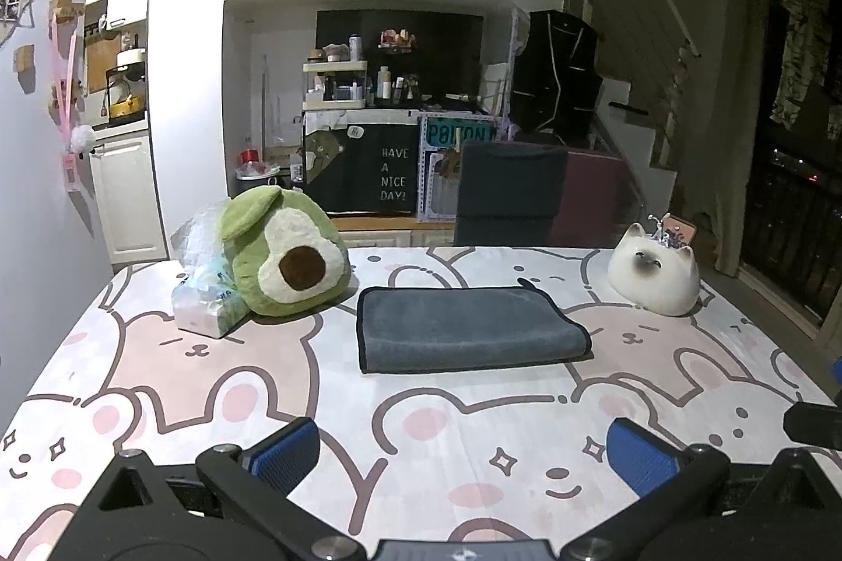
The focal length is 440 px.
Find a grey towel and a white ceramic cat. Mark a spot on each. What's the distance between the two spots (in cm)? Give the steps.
Grey towel: at (491, 327), depth ≈ 58.9 cm
White ceramic cat: at (656, 277), depth ≈ 66.7 cm
Offset across the image ≈ 29.2 cm
Depth offset = 66.7 - 58.9 = 7.8 cm
Straight-line distance = √(offset across the image² + depth offset²) = √(29.2² + 7.8²) = 30.2 cm
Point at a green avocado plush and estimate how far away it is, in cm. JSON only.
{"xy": [287, 253], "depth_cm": 55.6}
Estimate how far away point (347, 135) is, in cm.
203.9
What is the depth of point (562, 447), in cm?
43.5
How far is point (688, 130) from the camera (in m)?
2.59
